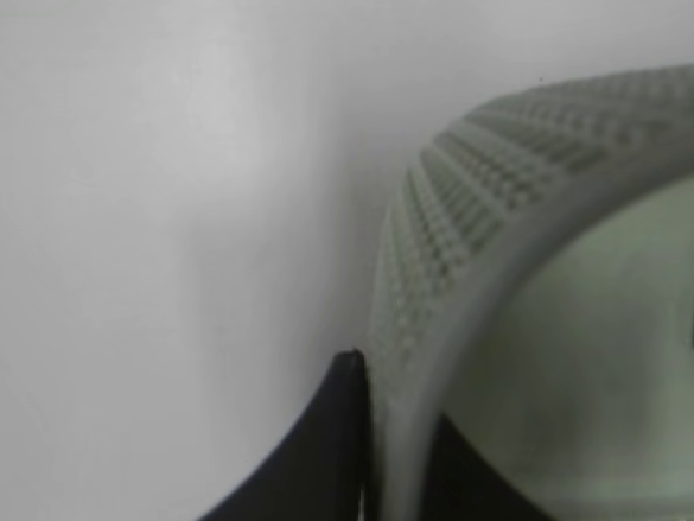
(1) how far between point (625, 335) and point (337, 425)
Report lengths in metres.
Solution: 0.133 m.
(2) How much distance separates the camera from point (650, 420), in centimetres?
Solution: 18.5 cm.
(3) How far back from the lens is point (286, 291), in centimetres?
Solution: 23.0 cm.
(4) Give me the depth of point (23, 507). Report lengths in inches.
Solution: 10.0 in.
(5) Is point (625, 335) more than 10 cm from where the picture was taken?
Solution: Yes.
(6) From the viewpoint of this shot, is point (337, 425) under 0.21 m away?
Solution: Yes.
